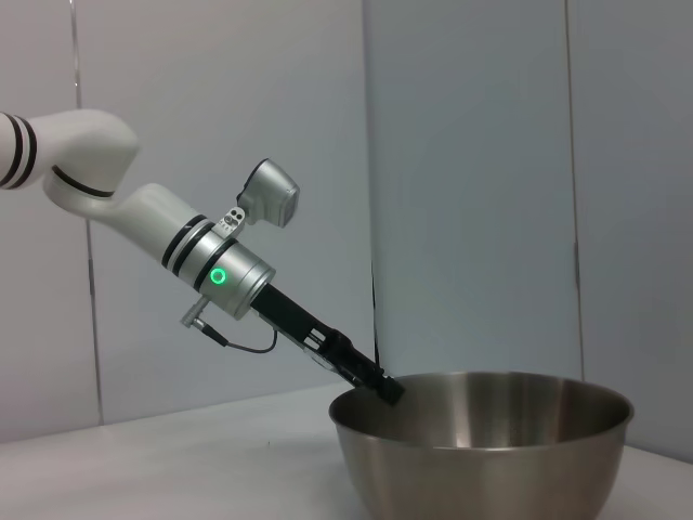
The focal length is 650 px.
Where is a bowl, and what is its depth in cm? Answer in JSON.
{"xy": [549, 466], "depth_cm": 39.0}
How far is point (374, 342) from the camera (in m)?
1.04
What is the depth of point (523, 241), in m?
0.75
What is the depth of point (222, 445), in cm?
72.2
